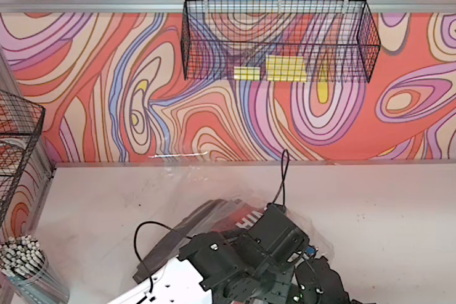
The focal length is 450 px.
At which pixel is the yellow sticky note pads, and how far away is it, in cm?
(276, 70), 84.7 cm
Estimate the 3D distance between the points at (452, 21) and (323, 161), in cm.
45.6
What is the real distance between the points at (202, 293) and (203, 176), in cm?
73.8
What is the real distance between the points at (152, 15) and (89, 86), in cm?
24.8
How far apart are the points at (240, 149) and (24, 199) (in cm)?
57.7
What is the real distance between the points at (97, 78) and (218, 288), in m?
0.767
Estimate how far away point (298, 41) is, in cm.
103.5
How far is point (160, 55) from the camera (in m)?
1.033
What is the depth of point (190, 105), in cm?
113.7
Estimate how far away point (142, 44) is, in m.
1.008
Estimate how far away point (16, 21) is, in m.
0.956
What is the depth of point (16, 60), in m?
1.023
